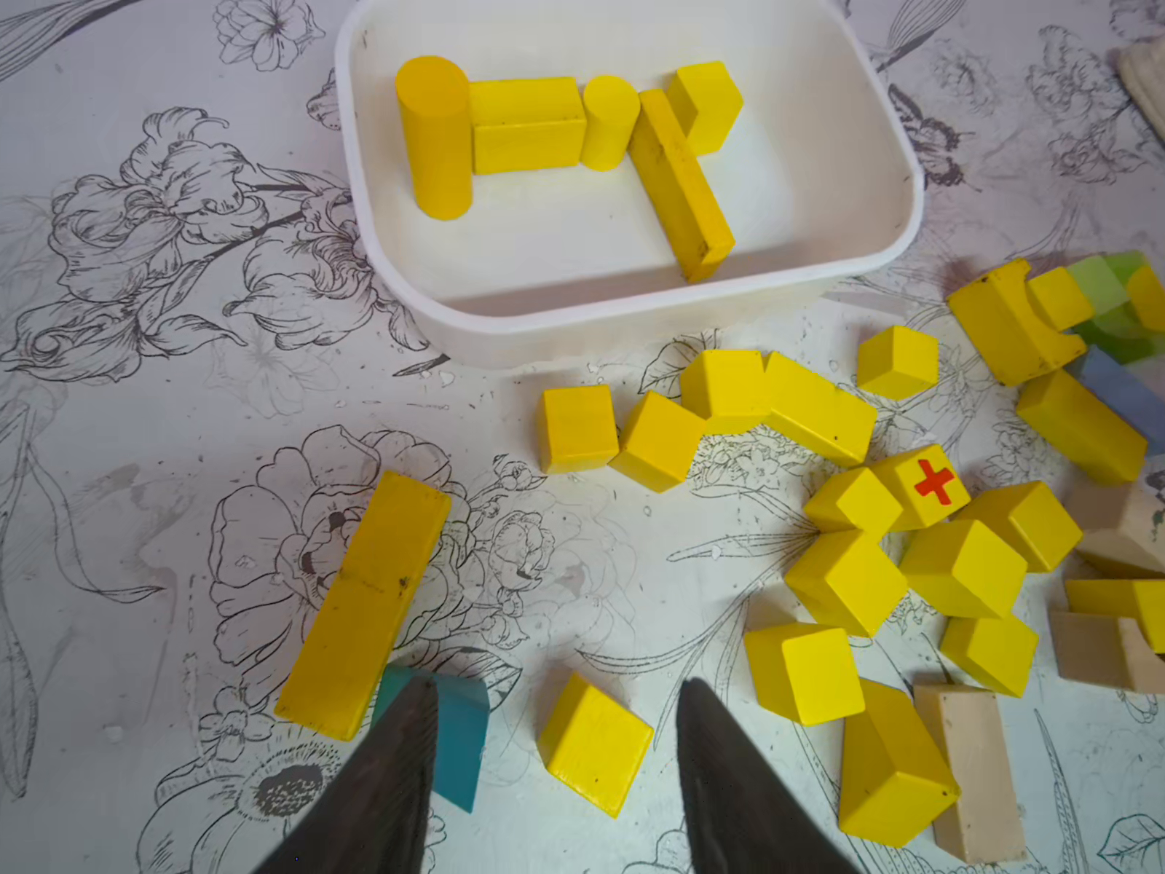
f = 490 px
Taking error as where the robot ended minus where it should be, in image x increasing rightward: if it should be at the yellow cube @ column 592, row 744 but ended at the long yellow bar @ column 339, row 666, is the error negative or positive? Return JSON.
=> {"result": "negative"}
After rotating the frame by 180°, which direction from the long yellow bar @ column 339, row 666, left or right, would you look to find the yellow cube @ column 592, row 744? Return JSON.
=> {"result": "left"}
